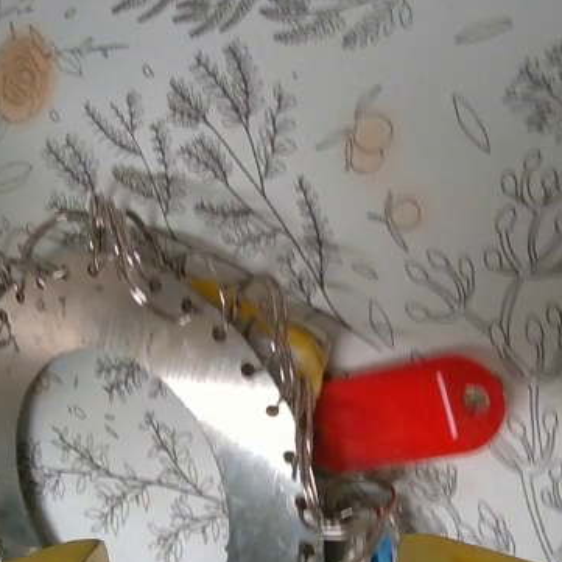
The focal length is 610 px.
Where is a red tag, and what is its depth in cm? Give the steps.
Position in the image: (436, 407)
Opposite edges: (315, 430), (503, 395)
Apparent span = √((503 - 315)² + (430 - 395)²) = 191 px
Physical span ≈ 4.3 cm
Depth = focal length · physical span / apparent span = 610 · 4.3 / 191 = 13.7 cm
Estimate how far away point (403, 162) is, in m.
0.137
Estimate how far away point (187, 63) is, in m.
0.162
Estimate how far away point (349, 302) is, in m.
0.147
